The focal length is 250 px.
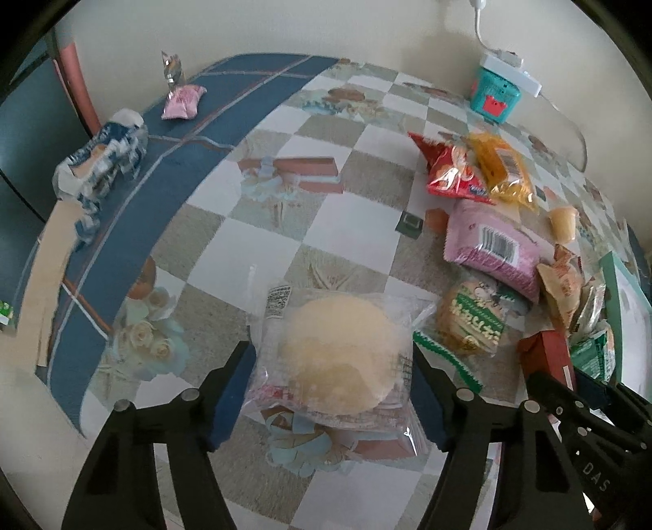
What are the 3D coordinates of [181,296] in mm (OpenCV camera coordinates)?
(-102, 11, 158)

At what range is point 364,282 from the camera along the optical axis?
0.555 ft

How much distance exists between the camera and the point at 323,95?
277mm

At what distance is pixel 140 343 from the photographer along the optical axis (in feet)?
0.464

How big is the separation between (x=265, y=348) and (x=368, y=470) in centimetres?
10.2

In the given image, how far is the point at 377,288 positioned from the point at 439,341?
0.056 metres

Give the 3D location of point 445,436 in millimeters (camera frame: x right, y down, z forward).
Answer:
(36, 46, 58)

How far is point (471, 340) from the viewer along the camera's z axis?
0.434 feet

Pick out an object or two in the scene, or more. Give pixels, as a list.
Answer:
- clear-wrapped round pale bun (338,351)

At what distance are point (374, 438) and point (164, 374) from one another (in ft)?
0.466

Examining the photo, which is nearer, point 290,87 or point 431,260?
point 431,260

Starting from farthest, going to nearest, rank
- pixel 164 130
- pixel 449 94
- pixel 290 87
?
pixel 449 94 > pixel 290 87 > pixel 164 130

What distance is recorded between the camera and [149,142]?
9.20 inches

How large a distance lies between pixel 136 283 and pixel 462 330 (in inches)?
9.34

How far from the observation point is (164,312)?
152mm

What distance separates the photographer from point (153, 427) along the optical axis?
54 mm

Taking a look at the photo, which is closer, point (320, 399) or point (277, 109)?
point (320, 399)

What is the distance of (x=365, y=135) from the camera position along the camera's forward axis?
0.238 metres
